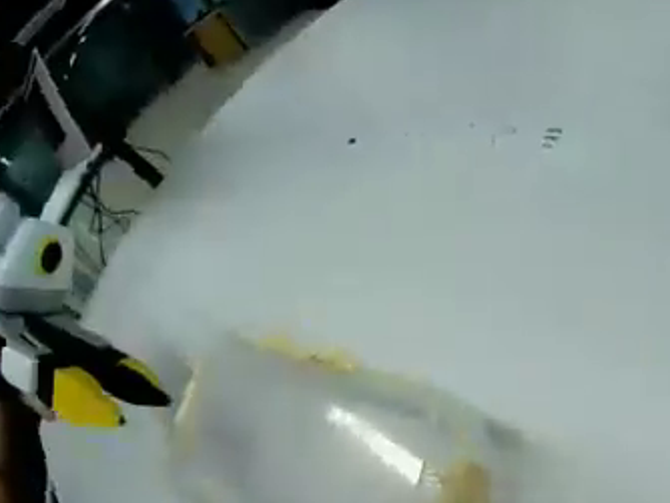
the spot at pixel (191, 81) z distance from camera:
524.8 centimeters
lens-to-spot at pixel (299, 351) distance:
31.5 centimeters
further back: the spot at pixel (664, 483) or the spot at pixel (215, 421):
The spot at pixel (215, 421)
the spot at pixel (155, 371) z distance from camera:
42.7 centimeters
